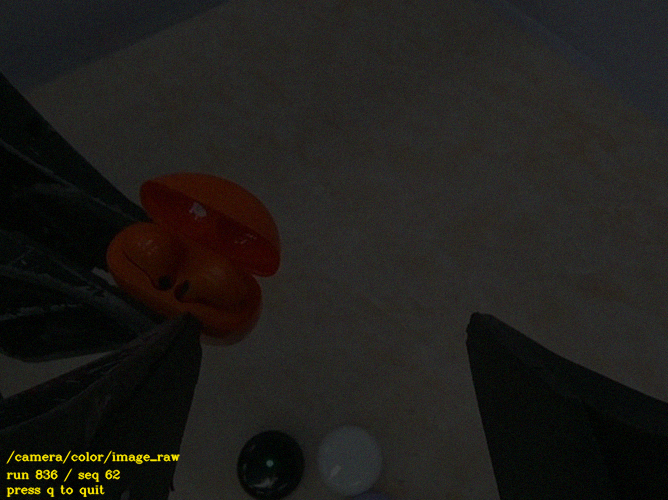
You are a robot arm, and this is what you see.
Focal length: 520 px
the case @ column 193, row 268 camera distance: 15.0 cm
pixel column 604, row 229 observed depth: 51.5 cm
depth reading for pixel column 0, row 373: 41.6 cm
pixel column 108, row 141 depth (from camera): 53.9 cm
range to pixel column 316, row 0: 67.9 cm
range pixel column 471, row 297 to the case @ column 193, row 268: 36.1 cm
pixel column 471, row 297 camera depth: 46.8 cm
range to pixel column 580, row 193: 53.7 cm
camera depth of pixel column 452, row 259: 48.8 cm
